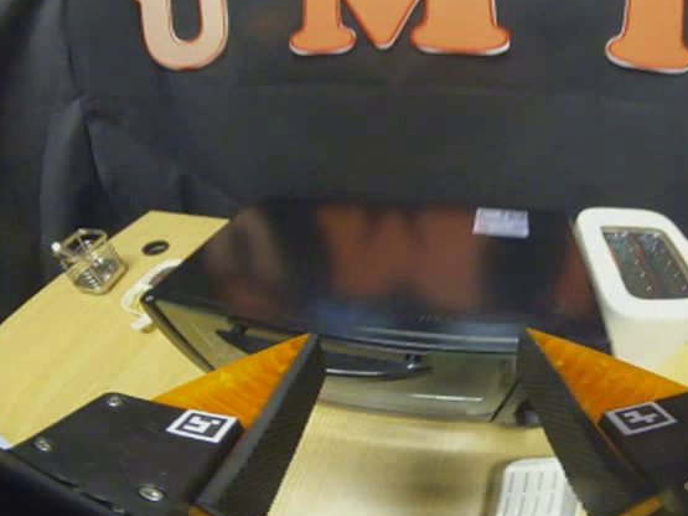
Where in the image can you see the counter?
(381,481)

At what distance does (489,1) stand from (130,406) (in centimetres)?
63.8

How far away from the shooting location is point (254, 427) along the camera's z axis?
9.4 cm

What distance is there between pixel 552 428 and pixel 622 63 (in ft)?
2.032

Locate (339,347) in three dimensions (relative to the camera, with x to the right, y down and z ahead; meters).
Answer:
(-0.006, 0.078, 0.302)

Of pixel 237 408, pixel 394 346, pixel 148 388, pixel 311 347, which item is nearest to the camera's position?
pixel 237 408

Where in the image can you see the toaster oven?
(368,283)

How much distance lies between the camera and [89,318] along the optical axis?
0.670 metres

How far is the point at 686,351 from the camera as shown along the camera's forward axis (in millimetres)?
400

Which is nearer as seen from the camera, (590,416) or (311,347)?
(590,416)

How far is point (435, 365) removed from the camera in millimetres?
292

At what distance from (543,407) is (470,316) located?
188mm

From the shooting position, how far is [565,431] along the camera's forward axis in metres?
0.092

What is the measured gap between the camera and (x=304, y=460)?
0.384 m

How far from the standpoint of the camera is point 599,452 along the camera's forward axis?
0.225 ft

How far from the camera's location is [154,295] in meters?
0.362

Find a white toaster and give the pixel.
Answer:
(645, 280)

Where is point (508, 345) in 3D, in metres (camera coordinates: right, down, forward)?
(0.115, 0.076, 0.271)

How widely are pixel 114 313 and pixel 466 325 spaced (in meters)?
0.657

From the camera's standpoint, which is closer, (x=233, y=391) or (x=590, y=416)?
(x=590, y=416)
